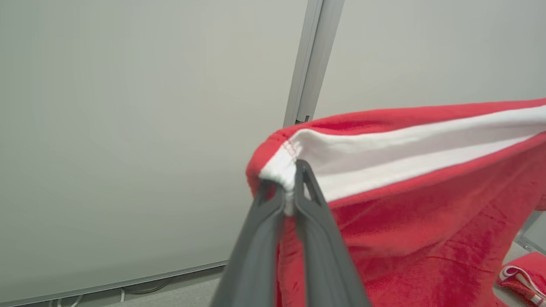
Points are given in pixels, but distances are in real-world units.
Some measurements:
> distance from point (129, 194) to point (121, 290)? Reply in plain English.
Somewhere around 27cm.
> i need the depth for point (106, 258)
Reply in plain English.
55cm.
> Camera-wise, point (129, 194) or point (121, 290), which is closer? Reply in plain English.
Point (129, 194).
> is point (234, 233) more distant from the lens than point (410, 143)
yep
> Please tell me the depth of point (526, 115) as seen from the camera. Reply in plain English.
Approximately 14cm.
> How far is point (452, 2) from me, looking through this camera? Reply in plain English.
Roughly 49cm from the viewpoint.
